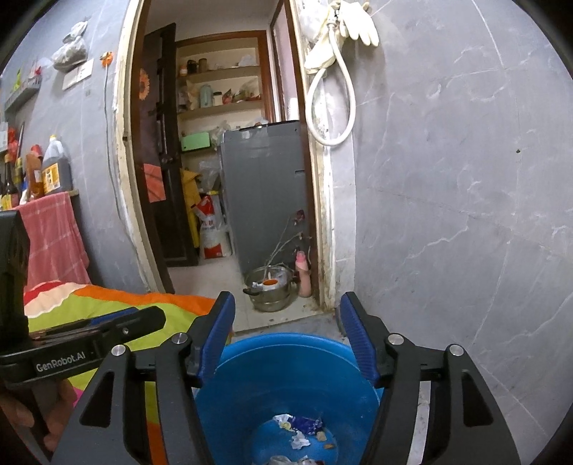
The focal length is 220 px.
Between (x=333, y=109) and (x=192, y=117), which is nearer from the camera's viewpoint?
(x=333, y=109)

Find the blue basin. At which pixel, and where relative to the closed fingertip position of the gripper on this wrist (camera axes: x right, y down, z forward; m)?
(287,358), offset (0.003, 0.157, 0.192)

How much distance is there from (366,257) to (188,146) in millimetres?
1587

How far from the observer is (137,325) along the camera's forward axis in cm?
11.8

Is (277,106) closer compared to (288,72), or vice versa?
(288,72)

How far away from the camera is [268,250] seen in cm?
119.6

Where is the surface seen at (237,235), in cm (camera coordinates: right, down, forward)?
(-24.5, -1.9, 114.1)

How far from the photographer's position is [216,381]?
262 millimetres

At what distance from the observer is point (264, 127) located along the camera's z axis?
3.298ft

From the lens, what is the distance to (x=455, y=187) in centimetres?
35.4

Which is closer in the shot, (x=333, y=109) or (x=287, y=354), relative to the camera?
(x=287, y=354)

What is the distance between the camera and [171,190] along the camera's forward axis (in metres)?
1.37

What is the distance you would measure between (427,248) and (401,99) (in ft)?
1.30

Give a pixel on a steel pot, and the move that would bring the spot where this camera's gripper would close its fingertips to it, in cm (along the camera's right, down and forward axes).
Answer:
(270, 288), offset (-6.2, 18.8, 85.5)

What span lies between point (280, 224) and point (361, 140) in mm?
636

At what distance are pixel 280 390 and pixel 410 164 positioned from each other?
0.60m

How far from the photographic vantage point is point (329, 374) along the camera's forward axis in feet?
0.99

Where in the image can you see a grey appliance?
[265,193]

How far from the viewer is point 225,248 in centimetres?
167.6

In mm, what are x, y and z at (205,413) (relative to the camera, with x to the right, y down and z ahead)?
(-111, 246, 222)
